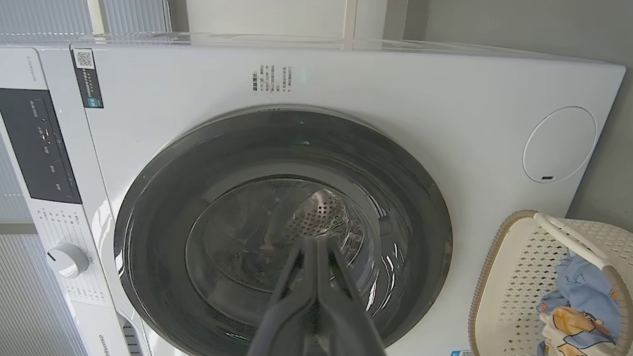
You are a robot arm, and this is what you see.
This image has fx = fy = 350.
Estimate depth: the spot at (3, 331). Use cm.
184.8 centimeters.

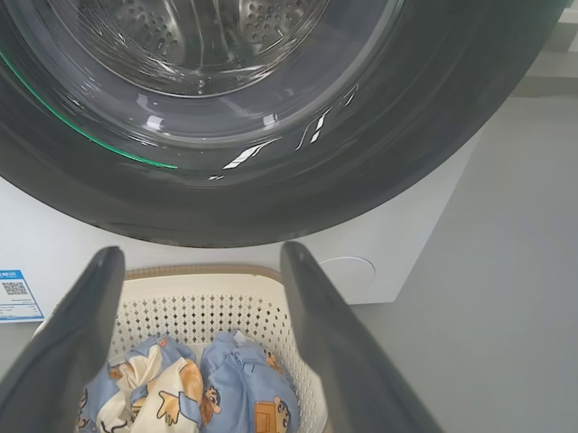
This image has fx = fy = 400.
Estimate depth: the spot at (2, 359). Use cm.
48.3 centimeters.

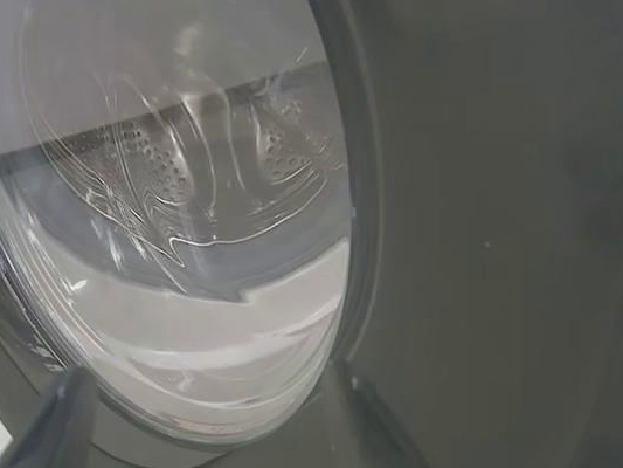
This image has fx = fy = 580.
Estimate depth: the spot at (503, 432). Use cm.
14.3 centimeters.

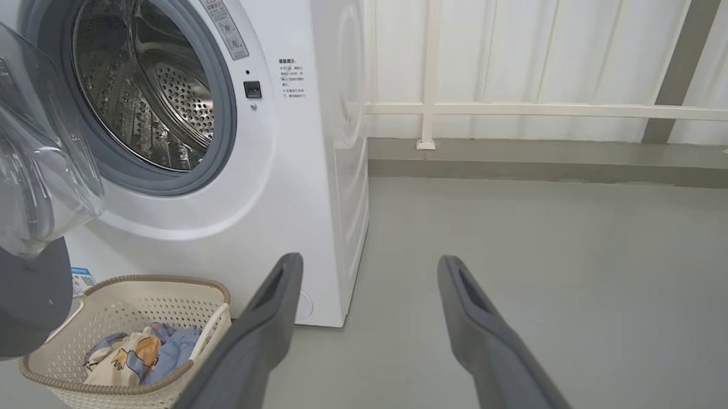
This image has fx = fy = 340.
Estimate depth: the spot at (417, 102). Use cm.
124.9 centimeters.

